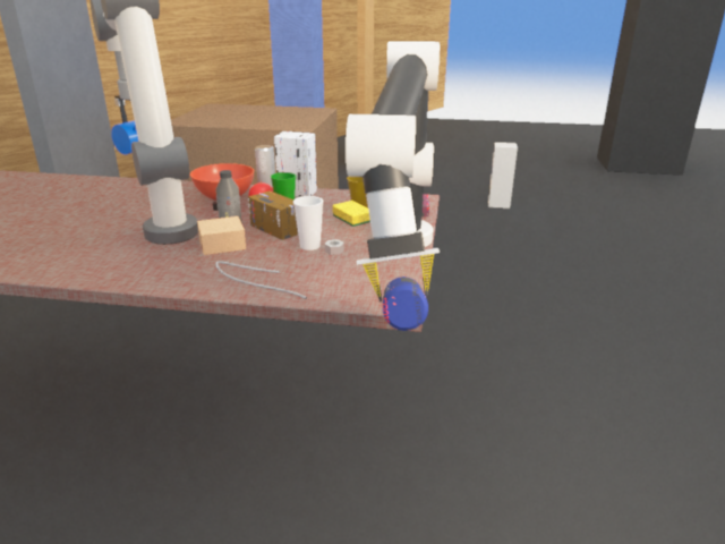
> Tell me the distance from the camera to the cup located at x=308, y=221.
1.30 m
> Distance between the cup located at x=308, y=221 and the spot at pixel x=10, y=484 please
1.07 m
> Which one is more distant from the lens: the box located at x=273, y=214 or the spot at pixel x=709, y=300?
the spot at pixel x=709, y=300
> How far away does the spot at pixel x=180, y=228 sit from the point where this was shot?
1.36 m
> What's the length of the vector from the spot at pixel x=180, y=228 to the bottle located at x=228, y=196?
0.14 m
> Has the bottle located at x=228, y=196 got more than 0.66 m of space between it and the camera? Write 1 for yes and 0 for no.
1
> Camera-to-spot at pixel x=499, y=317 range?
2.28 m
